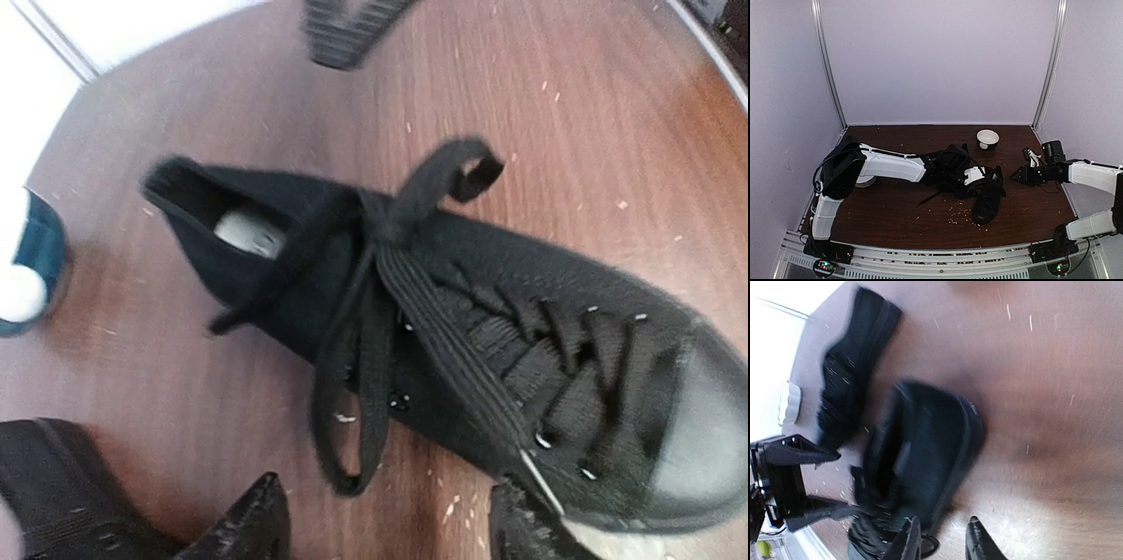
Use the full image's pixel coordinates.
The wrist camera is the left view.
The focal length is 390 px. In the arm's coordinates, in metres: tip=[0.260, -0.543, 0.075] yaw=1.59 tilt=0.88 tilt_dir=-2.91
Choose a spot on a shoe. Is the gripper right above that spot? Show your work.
Shoe: pixel (491, 316)
Spot straight below the gripper: (421, 484)
Offset right in the image ≈ 0.029 m
Offset up in the image ≈ 0.049 m
Image right, in the arm's axes = (cos(yaw), sin(yaw)) = (cos(1.59), sin(1.59)) = (-0.019, 1.000)
Image up, in the arm's axes = (-sin(yaw), cos(yaw)) = (-1.000, -0.019)
Move = offset right × image right + offset up × image up = 0.029 × (-0.019, 1.000) + 0.049 × (-1.000, -0.019) = (-0.050, 0.028) m
New position = tip + move = (0.260, -0.543) + (-0.050, 0.028) = (0.210, -0.515) m
Length of the move = √((-0.050)² + 0.028²) = 0.057 m
Lined up (within 0.02 m)? 0.057 ≥ 0.02, so no
